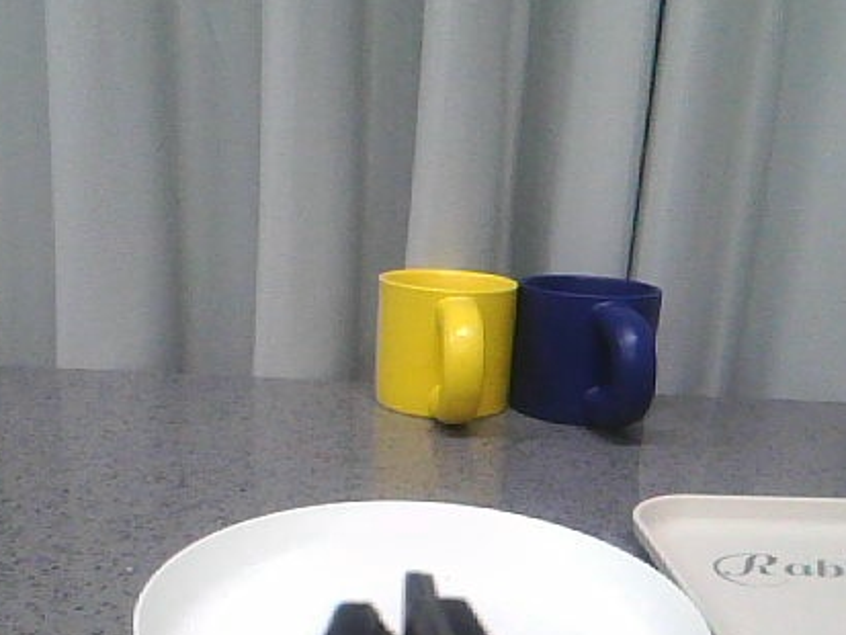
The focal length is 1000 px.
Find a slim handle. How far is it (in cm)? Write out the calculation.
Location: (457, 400)
Endpoints: (453, 423), (464, 297)
Size in pixels = √((464 - 453)² + (423 - 297)²) = 126 px
True size ≈ 7.5 cm
Distance from the camera = focal length × true size / size in pixels = 1000 × 7.5 / 126 = 59.5 cm
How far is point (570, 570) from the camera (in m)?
0.387
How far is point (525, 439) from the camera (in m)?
0.587
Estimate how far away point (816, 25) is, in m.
0.648
